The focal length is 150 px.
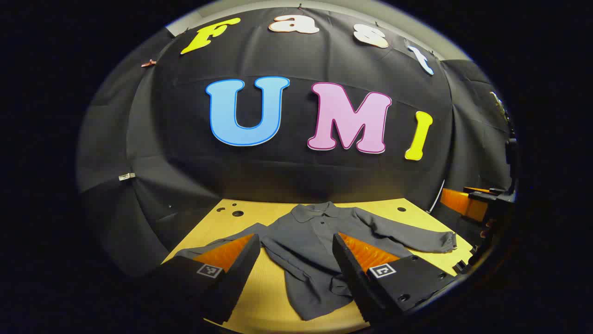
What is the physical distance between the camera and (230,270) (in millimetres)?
73

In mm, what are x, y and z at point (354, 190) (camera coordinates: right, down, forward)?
(294, 119, 699)

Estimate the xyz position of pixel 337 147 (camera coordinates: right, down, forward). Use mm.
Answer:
(167, -102, 577)

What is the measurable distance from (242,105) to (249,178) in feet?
1.172

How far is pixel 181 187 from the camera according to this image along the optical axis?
0.598 metres

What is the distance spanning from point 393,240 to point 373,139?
464 millimetres

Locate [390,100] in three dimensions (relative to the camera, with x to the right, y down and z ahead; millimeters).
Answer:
(414, -345, 484)

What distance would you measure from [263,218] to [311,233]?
0.729ft

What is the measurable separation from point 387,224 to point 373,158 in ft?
1.100

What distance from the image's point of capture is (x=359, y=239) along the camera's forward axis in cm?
43.2

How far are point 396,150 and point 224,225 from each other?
857mm

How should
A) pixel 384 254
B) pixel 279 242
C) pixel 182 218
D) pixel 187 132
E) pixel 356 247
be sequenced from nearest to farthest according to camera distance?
1. pixel 384 254
2. pixel 356 247
3. pixel 279 242
4. pixel 187 132
5. pixel 182 218

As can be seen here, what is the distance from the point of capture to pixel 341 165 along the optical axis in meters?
0.618

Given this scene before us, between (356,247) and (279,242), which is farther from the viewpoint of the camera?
(279,242)

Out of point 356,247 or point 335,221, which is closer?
point 356,247

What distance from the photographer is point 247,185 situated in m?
0.678

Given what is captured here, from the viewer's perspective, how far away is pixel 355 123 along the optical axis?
1.740 ft

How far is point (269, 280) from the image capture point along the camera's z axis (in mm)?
278

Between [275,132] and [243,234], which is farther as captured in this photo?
[275,132]

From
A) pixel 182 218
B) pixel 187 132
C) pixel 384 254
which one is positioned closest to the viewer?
pixel 384 254

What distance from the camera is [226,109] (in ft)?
1.599

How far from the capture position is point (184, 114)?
47.7cm

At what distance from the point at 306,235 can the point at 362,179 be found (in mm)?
396
